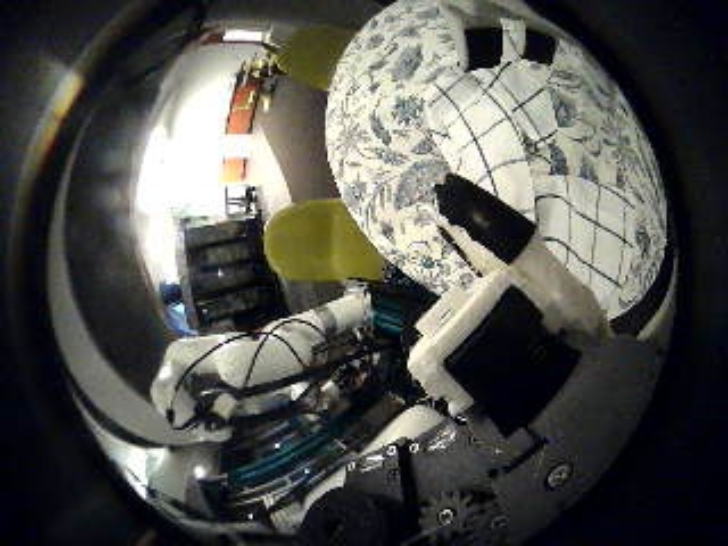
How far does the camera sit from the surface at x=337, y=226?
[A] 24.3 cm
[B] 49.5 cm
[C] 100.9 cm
[C] 100.9 cm
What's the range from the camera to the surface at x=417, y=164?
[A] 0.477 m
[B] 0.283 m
[B] 0.283 m
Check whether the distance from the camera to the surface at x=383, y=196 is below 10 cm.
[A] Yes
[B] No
[B] No
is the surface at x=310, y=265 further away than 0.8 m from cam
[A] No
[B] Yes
[B] Yes
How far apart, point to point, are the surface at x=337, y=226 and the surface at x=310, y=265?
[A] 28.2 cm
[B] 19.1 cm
[A] 28.2 cm
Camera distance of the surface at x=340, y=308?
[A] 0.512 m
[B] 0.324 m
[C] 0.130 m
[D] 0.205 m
[A] 0.512 m
